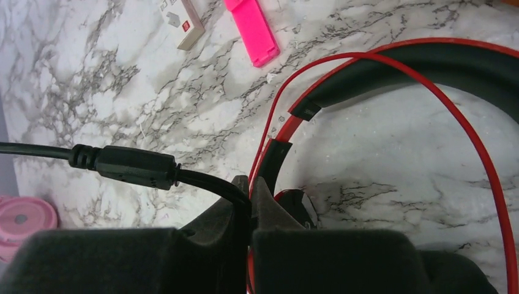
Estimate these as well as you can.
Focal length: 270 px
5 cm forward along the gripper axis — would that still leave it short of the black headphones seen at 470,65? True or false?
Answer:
false
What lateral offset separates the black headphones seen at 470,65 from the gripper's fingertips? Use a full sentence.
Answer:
The TCP must translate sideways to align with the black headphones seen at 470,65, by 0.113 m to the right.
